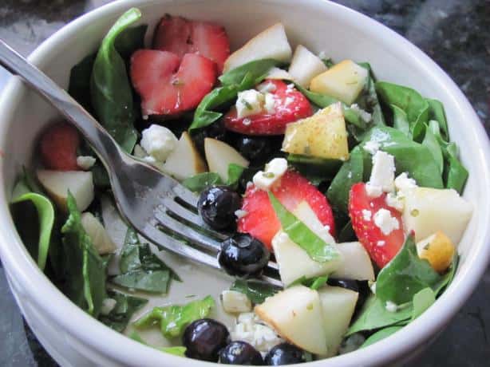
I need the width of the blueberry near (243,255). (Unit: millimetres) Digits only.
16
Depth comparison between the white cheese crumble near (254,333) and the green spinach leaf near (114,86): which is farther?
green spinach leaf
Please report the distance between the lens and the diced pear near (436,213). (Unit: millimetres) Digits only.
354
the red strawberry near (289,199) broader than 70 millimetres
True or false?
false
